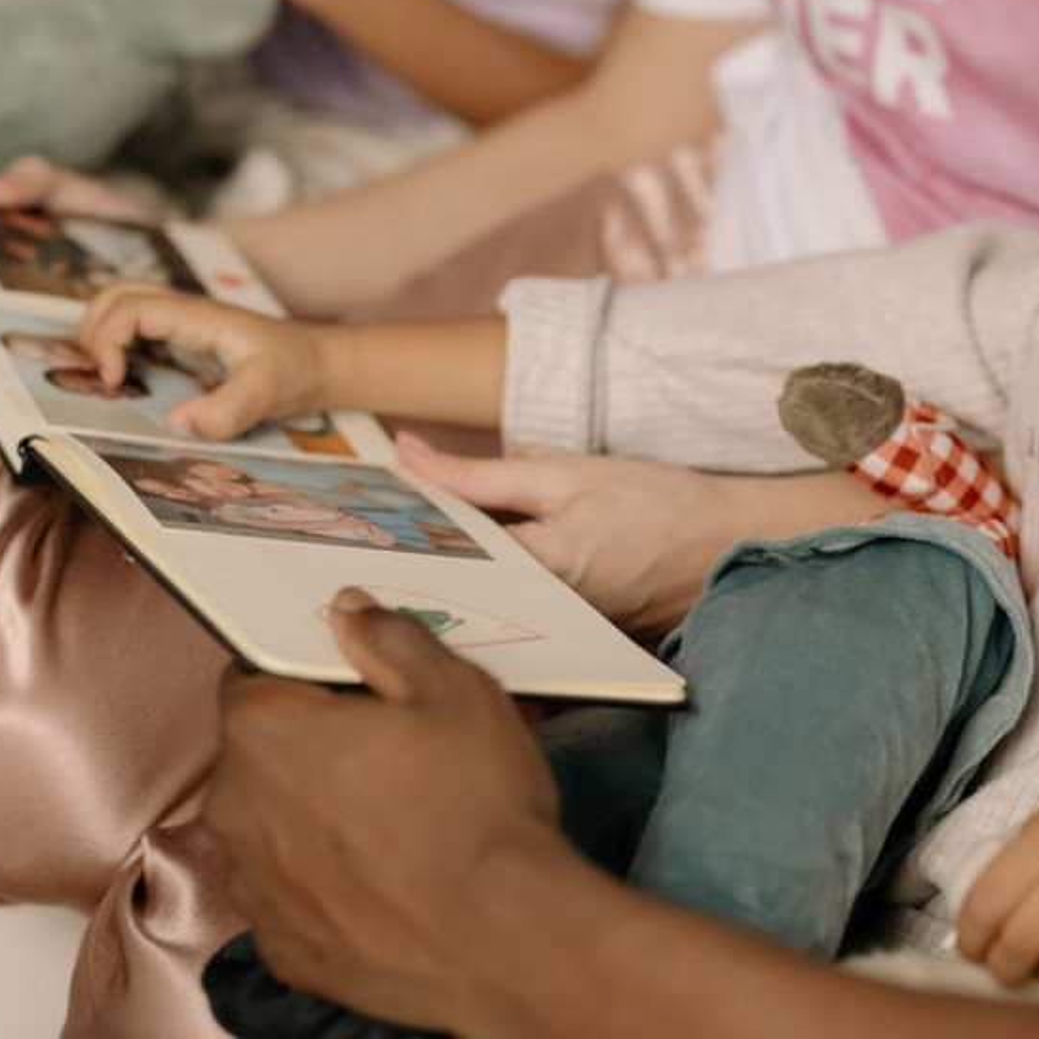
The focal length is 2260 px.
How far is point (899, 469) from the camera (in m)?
1.093
